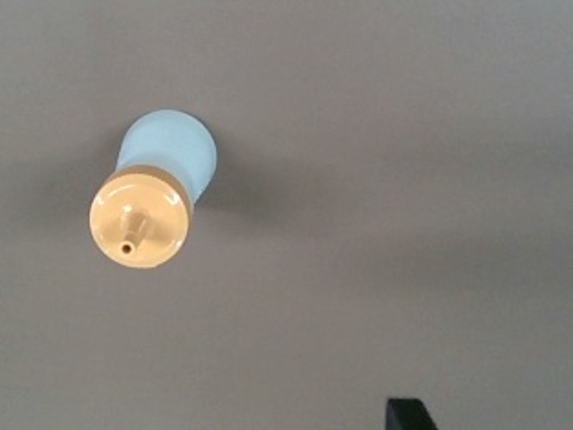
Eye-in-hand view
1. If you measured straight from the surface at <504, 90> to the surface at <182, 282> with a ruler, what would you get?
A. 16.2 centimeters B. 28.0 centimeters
B
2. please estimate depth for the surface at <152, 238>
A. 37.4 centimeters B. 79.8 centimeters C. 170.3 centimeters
A
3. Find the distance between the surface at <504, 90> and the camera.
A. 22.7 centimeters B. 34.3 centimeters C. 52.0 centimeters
C
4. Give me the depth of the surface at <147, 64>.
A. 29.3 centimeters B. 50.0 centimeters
B
